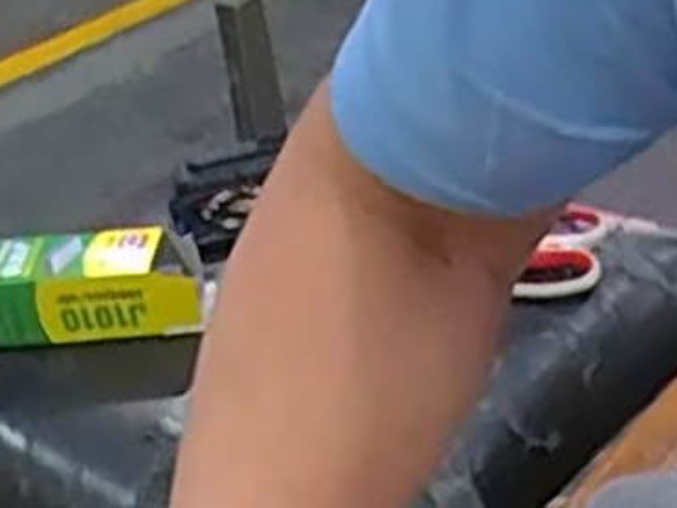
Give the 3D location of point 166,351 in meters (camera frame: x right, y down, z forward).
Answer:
(-0.115, 0.065, 0.897)

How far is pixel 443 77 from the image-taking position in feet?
1.27

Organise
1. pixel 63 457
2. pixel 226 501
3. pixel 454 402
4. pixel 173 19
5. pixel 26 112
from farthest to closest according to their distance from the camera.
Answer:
pixel 173 19, pixel 26 112, pixel 63 457, pixel 454 402, pixel 226 501

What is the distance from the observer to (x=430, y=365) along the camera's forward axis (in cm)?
43.9

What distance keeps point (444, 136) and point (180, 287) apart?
1.736ft

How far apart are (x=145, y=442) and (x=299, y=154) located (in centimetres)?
41.3

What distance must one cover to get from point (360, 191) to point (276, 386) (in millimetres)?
70

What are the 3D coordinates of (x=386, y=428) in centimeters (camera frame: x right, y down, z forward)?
(1.5, 5.5, 42.7)

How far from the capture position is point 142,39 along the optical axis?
273.6 centimetres

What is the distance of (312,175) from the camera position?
0.45 m

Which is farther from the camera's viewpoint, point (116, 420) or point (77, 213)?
point (77, 213)

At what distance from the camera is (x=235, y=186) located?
3.446 feet

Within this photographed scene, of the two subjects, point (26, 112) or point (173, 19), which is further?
point (173, 19)

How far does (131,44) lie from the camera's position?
270.1 cm

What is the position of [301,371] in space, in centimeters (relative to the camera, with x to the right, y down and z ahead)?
(-1.1, 3.6, 41.9)

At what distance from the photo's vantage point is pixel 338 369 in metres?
0.42

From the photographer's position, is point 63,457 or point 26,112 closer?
point 63,457

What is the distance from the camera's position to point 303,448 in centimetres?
41.3

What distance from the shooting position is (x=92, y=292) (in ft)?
2.92

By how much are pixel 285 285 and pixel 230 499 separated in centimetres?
7.1

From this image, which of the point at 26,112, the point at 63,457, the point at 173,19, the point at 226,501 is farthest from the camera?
the point at 173,19

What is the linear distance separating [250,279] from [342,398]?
5.2 cm

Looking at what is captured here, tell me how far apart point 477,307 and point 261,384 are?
0.272ft
